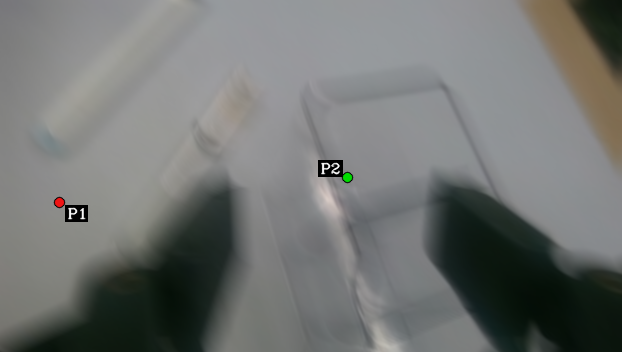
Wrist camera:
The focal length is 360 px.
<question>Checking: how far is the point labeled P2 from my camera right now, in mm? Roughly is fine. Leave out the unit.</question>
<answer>239</answer>
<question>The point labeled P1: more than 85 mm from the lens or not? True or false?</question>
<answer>true</answer>
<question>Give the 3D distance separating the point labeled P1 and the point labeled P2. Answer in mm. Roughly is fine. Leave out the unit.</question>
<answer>167</answer>
